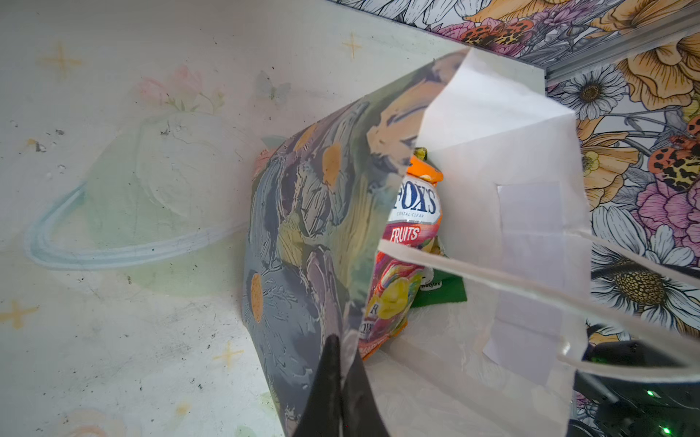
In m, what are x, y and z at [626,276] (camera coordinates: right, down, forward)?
(0.709, 0.149, 0.615)

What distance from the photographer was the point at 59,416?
22.4cm

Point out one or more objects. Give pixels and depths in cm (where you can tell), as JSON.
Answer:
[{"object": "flat green packet", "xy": [439, 291]}, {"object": "small upright paper bag", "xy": [303, 246], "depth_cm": 12.1}]

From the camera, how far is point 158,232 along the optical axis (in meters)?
0.26

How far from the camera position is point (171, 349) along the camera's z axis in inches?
10.28

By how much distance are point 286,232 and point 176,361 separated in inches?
9.38

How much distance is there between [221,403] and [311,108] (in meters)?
0.35

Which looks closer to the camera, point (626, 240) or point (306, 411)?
point (306, 411)

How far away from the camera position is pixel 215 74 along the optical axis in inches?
10.93

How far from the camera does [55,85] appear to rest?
221 millimetres

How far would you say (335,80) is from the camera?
0.34m

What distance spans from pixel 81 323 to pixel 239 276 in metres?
0.14

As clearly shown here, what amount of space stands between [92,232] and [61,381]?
0.13m

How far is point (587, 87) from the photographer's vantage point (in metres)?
0.64

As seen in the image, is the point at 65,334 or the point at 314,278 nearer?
the point at 314,278

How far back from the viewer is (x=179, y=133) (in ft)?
0.86

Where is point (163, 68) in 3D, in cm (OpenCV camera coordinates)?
(-19.0, -14.2, 25.6)

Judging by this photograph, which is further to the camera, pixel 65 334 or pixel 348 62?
pixel 348 62
